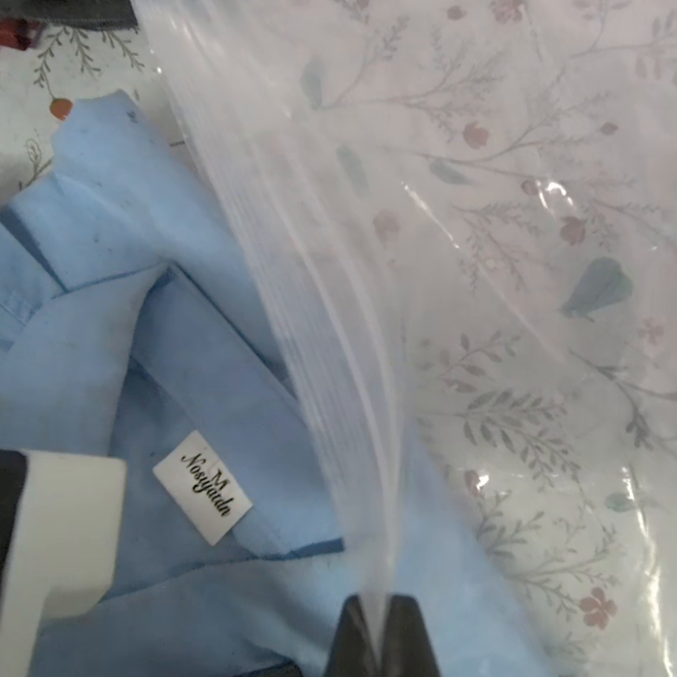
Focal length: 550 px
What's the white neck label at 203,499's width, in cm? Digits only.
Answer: 2
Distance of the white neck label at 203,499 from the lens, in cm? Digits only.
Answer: 17
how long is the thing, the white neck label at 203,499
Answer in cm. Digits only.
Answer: 3
